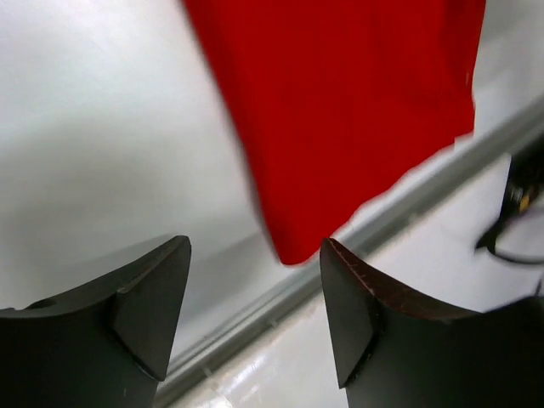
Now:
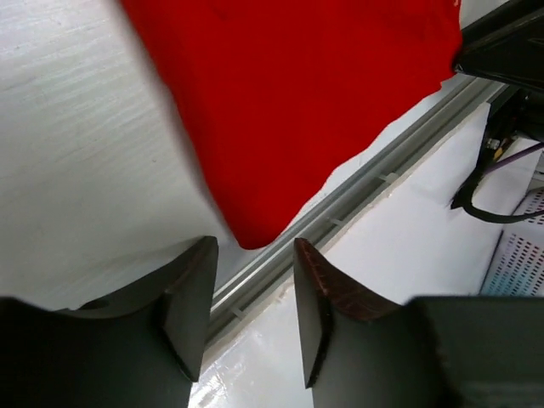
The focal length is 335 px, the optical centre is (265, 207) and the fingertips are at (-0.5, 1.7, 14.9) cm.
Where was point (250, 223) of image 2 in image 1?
[291, 238]
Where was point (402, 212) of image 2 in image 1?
[425, 250]
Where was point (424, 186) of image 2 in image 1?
[448, 227]
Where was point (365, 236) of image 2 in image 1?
[388, 269]
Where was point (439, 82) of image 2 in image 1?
[453, 138]
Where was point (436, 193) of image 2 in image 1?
[460, 235]
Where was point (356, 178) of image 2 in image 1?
[380, 215]
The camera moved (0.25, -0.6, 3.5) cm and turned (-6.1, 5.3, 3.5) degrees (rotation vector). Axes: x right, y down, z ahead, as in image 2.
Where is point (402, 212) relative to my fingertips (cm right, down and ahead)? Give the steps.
Match in image 1: (425, 250)
Lens distortion: small
With the camera's turn undone = (425, 250) rotated by (6.1, -5.3, -3.5) degrees = (389, 205)
Shift in x = 389 − 402 = -13 px
Pixels from centre = 389 − 265 = 124 px
Depth = (focal length × move right − pixels from centre × move ahead) / shift = (335 × 0.25 − 124 × 3.5) / (-13) = (83.75 − 434) / (-13) = -350.25 / (-13) = 26.9 cm
Right of the camera = (x − centre x) × depth / focal length = (402 − 265) × 26.9 / 335 = 11.0 cm
Down from the camera = (y − centre y) × depth / focal length = (212 − 207) × 26.9 / 335 = 0.4 cm
Offset = (right, down, depth) − fingertips = (11.0, 0.4, 26.9) − (-0.5, 1.7, 14.9) = (11.5, -1.3, 12.0) cm
Would closing now pinch that exact spot? no
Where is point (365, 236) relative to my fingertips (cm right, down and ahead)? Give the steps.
Match in image 1: (388, 269)
Lens distortion: small
With the camera's turn undone = (388, 269) rotated by (6.1, -5.3, -3.5) degrees = (355, 225)
Shift in y = 225 − 236 = -11 px
Pixels from centre = 225 − 207 = 18 px
Depth = (focal length × move down − pixels from centre × move ahead) / shift = (335 × (-0.6) − 18 × 3.5) / (-11) = (-201 − 63) / (-11) = -264 / (-11) = 24.0 cm
Right of the camera = (x − centre x) × depth / focal length = (365 − 265) × 24.0 / 335 = 7.2 cm
Down from the camera = (y − centre y) × depth / focal length = (236 − 207) × 24.0 / 335 = 2.1 cm
Offset = (right, down, depth) − fingertips = (7.2, 2.1, 24.0) − (-0.5, 1.7, 14.9) = (7.7, 0.4, 9.1) cm
Would closing now pinch that exact spot? no
